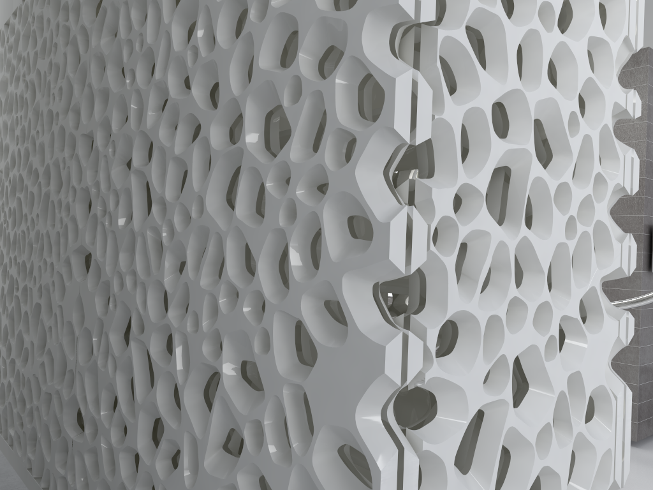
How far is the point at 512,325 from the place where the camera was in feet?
5.00

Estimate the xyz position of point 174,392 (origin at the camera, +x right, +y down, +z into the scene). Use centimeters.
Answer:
(-58, 56, 215)

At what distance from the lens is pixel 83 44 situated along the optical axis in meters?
2.88

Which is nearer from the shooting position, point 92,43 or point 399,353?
point 399,353

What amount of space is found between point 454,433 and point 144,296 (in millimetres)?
1348

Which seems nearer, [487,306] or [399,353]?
[399,353]

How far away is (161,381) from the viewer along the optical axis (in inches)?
79.0

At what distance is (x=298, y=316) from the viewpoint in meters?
1.40

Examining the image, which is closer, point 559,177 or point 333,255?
point 333,255

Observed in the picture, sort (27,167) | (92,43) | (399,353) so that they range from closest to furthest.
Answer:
1. (399,353)
2. (92,43)
3. (27,167)

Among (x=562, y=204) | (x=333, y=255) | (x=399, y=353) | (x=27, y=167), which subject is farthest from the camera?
(x=27, y=167)

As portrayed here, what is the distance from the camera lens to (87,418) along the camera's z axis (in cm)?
256

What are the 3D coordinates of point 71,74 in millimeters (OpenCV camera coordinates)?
(-1342, -899, 2979)

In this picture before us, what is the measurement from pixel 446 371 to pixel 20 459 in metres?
3.19

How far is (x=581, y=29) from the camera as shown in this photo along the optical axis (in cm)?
173

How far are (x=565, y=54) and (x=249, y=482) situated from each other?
5.04 ft

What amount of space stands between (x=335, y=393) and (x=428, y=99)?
2.27 feet

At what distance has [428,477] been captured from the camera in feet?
4.34

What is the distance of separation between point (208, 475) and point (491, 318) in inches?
37.9

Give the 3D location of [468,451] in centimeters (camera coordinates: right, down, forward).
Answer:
(38, 56, 153)

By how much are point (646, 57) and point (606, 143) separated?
8.99 ft

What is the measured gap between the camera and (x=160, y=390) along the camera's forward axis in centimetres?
201

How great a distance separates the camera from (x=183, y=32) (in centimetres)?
204
